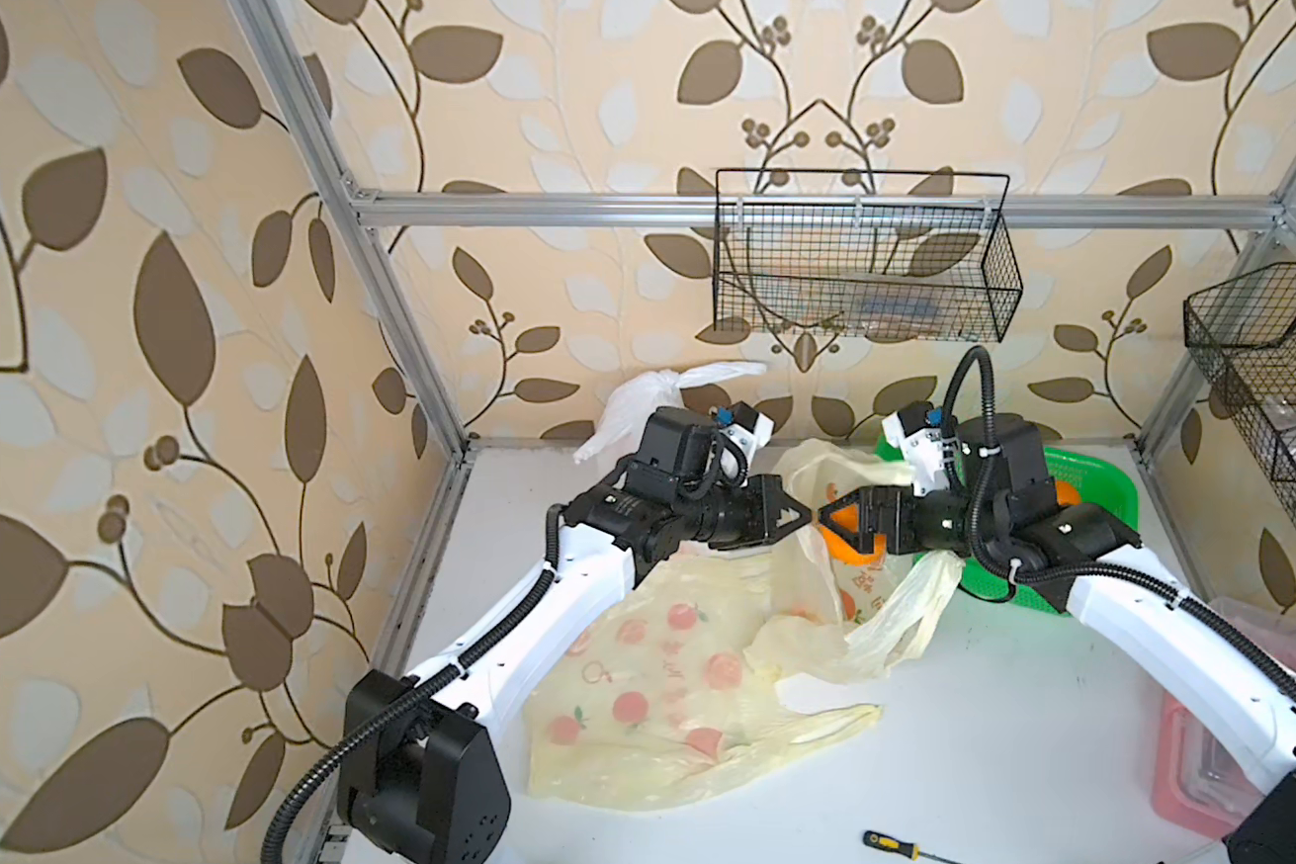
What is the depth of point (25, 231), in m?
0.546
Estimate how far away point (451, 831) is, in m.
0.440
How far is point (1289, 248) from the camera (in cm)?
91.6
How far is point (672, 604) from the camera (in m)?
1.023
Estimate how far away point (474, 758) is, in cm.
43.6
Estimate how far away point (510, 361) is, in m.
1.138
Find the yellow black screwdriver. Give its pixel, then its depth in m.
(873, 838), 0.820 m
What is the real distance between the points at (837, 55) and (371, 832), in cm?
86.3
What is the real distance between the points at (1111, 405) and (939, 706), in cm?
62.6
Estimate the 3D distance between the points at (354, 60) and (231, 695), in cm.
70.9
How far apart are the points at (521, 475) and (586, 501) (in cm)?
66.7
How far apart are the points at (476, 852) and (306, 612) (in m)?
0.563
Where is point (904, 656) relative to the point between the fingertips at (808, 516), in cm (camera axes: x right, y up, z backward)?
9.1, -14.0, 6.8
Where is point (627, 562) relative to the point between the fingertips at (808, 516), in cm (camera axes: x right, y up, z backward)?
-15.8, -3.7, 21.7
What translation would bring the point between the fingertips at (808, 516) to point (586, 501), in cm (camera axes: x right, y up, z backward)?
-19.6, 1.2, 19.1
